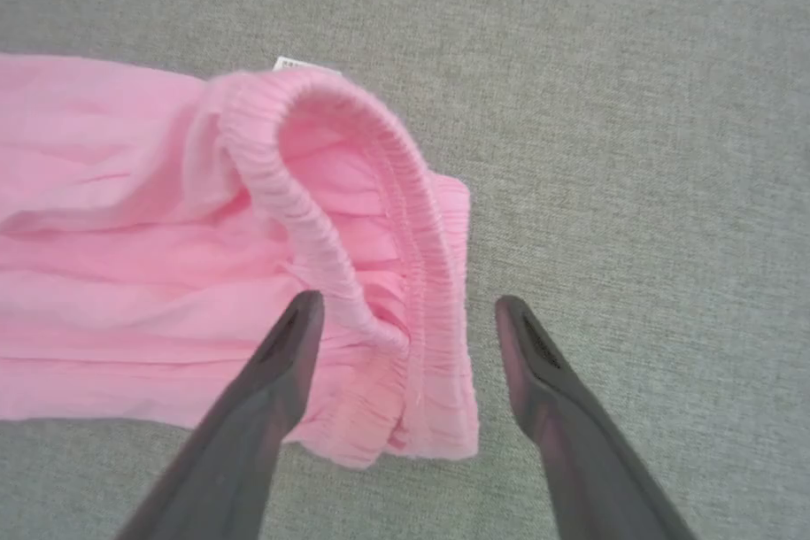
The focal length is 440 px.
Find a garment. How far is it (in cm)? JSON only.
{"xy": [91, 210], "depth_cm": 13.6}
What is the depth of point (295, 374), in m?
0.08
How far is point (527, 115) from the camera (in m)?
0.15
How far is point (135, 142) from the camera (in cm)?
14.4
